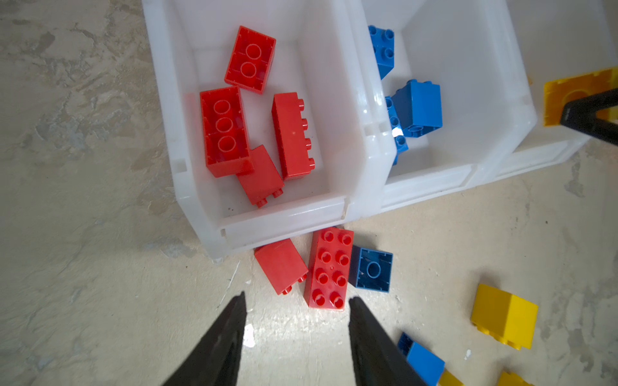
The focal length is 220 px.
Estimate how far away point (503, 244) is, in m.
0.243
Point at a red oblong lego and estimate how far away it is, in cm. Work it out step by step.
Pixel: (290, 124)
Edge pixels: (285, 93), (300, 177)
Span in the image = sqrt((300 - 285)^2 + (177 - 93)^2) = 85 px
Real span ≈ 6.6 cm
Depth = focal length * real span / span in the image = 220 * 6.6 / 85 = 17.1 cm
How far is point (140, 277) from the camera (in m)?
0.175
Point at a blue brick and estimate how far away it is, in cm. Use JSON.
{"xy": [417, 102], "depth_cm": 19.8}
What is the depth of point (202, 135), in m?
0.162
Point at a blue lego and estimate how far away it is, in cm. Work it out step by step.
Pixel: (370, 261)
Edge pixels: (350, 265), (391, 272)
Span in the image = sqrt((391 - 350)^2 + (272 - 265)^2) = 42 px
Real span ≈ 3.8 cm
Depth = focal length * real span / span in the image = 220 * 3.8 / 42 = 19.9 cm
